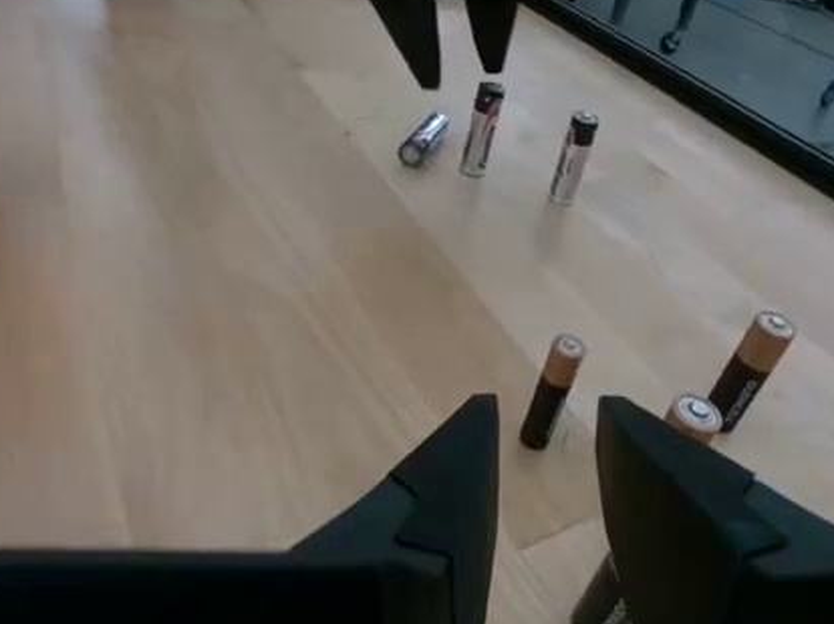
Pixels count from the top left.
If a background remover erased everything farther away than the nearer of the silvery battery at (577, 145) and the small copper-topped dark battery at (563, 359), would the silvery battery at (577, 145) survive? Format: JSON Answer: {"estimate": "no"}
If someone wrongly assumed the small copper-topped dark battery at (563, 359) and the silvery battery at (577, 145) were equally far from the camera, would they overestimate or underestimate how big the small copper-topped dark battery at (563, 359) is compared with the silvery battery at (577, 145)? Format: JSON Answer: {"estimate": "overestimate"}
Would the NumPy slice img[:, img.shape[1] // 2:] include the small copper-topped dark battery at (563, 359)? Format: JSON Answer: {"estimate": "yes"}
Does moving the silvery battery at (577, 145) to the image centre require increasing its x-coordinate? Format: JSON Answer: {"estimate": "no"}
If a scanner read this picture from top to bottom, which of the silvery battery at (577, 145) or the small copper-topped dark battery at (563, 359) would get scanned last? Format: JSON Answer: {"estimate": "the small copper-topped dark battery"}
Is the claim 'the small copper-topped dark battery at (563, 359) is not on the left side of the photo' correct? Format: JSON Answer: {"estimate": "yes"}
